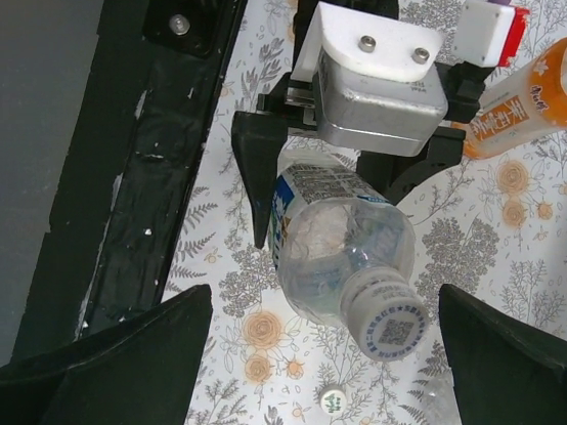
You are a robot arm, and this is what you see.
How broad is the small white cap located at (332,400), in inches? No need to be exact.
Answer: 1
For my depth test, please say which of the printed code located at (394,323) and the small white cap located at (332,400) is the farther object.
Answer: small white cap
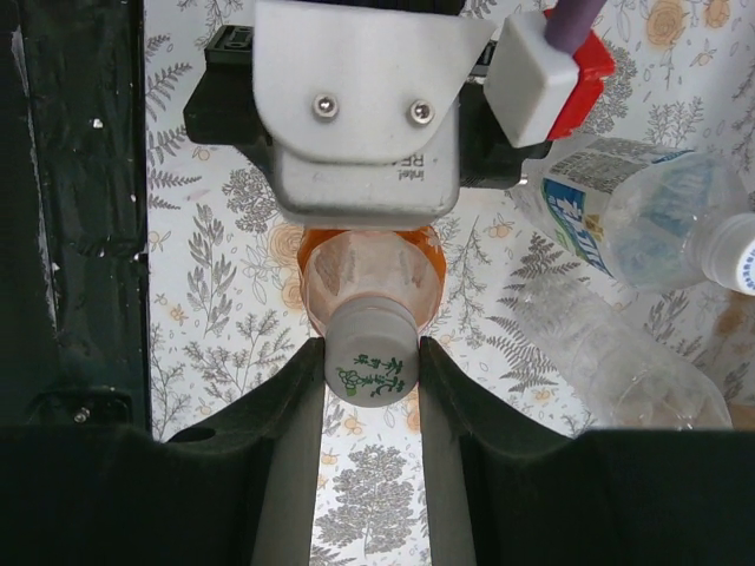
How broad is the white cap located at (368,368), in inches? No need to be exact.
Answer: 1
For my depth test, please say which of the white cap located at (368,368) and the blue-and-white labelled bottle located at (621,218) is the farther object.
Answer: blue-and-white labelled bottle
